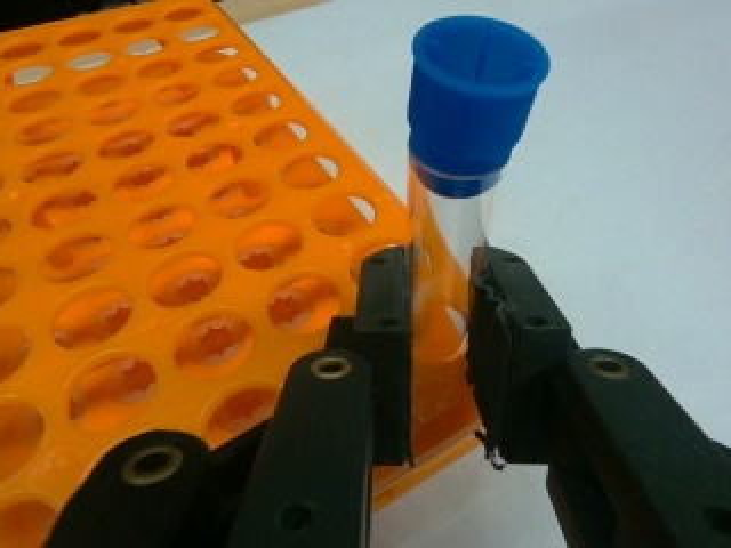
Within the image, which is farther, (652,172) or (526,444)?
(652,172)

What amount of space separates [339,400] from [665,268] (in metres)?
0.170

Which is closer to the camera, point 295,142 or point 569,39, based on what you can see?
point 295,142

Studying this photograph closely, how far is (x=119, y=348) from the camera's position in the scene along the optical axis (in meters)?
0.117

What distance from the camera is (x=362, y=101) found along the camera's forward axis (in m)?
0.266

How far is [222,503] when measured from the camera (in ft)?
0.207

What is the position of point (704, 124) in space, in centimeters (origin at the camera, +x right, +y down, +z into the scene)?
(17.4, -7.7, 24.3)

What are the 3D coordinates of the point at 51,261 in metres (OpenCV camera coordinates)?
(-0.084, -0.003, 0.137)

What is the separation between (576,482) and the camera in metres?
0.068

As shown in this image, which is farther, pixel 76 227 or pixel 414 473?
pixel 76 227

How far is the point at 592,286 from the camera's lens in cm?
18.1

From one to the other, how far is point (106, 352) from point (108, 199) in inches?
2.17

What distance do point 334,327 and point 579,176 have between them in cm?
17.7

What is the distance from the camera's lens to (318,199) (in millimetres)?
147

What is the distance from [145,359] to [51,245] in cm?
5.1

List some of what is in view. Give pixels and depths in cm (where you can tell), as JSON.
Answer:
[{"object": "blue cap", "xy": [478, 97], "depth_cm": 4.9}, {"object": "clear tube", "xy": [446, 245]}, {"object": "orange rack", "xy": [115, 263], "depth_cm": 13.4}]

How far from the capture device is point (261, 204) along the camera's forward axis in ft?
0.487

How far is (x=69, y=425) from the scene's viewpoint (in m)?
0.105
